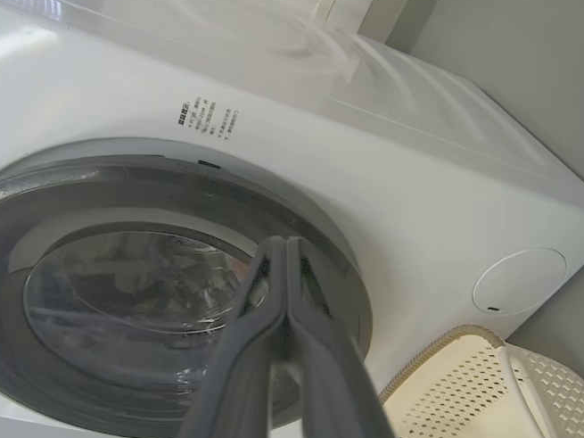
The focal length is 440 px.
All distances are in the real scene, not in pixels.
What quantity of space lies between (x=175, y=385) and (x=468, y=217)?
1.407 ft

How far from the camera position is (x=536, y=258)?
0.497m

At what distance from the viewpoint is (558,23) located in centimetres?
65.4

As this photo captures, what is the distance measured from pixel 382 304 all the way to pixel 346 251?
15.6 cm

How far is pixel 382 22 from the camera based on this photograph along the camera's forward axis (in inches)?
40.71

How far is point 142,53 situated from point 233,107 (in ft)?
0.270

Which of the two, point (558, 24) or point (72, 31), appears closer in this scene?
point (72, 31)

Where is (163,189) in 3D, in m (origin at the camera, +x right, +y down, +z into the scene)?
(-0.099, -0.023, 0.337)

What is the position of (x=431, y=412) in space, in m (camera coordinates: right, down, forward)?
(0.187, 0.259, 0.626)

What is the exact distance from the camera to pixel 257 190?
0.353 meters

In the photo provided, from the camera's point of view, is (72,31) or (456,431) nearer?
(72,31)

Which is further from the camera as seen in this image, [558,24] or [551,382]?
[558,24]

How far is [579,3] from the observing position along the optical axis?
0.619 metres

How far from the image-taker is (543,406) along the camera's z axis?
385 millimetres

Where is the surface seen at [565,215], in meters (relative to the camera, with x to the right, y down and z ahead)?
(0.277, -0.004, 0.456)

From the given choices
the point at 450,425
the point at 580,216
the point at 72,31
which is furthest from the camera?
the point at 450,425

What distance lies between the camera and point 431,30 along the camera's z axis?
0.994 meters

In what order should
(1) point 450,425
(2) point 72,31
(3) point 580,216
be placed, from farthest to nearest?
(1) point 450,425
(3) point 580,216
(2) point 72,31

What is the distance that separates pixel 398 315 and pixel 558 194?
22.2 cm

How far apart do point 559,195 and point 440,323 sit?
0.204 metres

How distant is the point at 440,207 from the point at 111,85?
0.322 metres

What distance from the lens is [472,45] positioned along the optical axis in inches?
32.82

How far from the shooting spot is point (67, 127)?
358 millimetres
